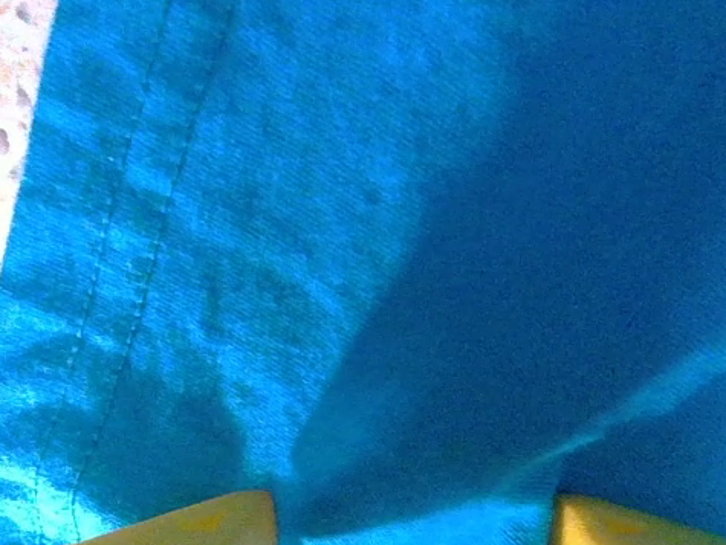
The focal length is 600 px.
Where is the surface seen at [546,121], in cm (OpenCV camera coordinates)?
(2.3, -1.9, 7.3)

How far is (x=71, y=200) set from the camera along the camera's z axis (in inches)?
3.35

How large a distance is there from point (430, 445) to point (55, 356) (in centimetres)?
5.8

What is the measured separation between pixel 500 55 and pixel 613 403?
48 mm

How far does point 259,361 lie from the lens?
0.282 ft

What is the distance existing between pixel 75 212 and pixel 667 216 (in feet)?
0.260

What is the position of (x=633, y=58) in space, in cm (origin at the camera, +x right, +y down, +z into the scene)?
(3.2, -2.5, 7.0)

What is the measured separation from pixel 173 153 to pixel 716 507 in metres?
0.090

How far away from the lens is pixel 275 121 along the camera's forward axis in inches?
3.09

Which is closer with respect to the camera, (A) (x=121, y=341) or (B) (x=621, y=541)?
(B) (x=621, y=541)

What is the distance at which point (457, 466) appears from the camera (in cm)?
8.4

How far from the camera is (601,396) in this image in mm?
79

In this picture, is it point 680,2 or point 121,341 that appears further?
point 121,341

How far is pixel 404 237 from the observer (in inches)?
3.12

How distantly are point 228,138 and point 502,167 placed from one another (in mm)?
36

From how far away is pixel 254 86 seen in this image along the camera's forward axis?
3.08 inches

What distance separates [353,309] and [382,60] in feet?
0.107

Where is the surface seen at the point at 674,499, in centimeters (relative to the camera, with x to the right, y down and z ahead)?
(4.5, 3.3, 8.1)

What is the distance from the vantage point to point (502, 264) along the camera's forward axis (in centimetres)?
7.8

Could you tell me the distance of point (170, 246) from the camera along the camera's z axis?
8.5 centimetres
